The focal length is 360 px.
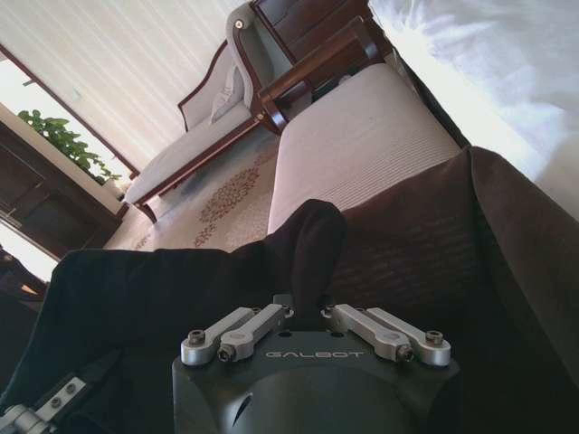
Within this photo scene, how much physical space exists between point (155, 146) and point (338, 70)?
205.8 centimetres

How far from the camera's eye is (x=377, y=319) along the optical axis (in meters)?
0.159

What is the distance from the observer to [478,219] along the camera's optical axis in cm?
28.6

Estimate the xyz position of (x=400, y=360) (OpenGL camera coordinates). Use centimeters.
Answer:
(4.2, -5.1, -12.8)

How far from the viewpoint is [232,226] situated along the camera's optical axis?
2.209m

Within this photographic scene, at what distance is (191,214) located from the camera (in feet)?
9.456

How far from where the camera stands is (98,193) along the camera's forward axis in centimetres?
426.3

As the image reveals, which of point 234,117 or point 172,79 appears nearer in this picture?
point 234,117

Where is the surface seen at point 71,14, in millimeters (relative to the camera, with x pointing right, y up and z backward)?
(-1828, 1753, -3009)

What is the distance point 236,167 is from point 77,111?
182.3 cm

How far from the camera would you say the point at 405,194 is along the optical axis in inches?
11.55

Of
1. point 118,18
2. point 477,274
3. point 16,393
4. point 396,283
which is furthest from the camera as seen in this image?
point 118,18

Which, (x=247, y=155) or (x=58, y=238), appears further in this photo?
(x=58, y=238)

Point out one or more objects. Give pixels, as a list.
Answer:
- fabric (298, 245)

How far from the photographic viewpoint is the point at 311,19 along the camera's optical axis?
100.35 inches

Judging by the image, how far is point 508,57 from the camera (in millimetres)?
373

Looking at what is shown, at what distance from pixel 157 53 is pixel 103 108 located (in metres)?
0.808

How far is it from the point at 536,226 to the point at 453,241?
102mm
